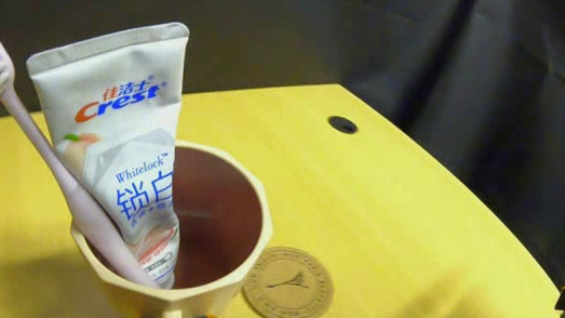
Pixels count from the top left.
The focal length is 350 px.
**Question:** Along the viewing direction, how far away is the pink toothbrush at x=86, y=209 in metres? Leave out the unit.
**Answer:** 0.100

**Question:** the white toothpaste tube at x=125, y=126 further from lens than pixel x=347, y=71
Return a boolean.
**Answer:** False

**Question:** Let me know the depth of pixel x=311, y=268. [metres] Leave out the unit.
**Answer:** 0.316

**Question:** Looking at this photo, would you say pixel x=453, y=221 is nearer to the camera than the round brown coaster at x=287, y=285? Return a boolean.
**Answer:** False

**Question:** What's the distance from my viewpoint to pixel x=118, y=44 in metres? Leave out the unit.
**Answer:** 0.082

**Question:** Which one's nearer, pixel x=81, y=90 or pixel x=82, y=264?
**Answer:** pixel x=81, y=90

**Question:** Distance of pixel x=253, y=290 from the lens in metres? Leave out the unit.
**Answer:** 0.277

